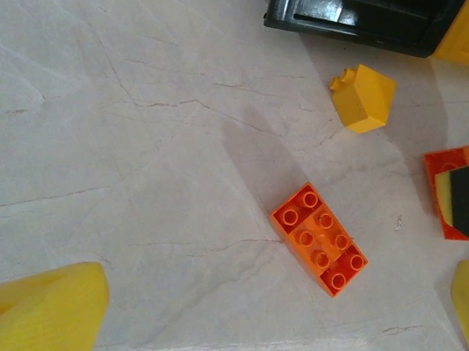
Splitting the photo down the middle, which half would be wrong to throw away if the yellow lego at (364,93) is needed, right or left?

right

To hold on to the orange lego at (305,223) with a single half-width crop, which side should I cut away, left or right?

left

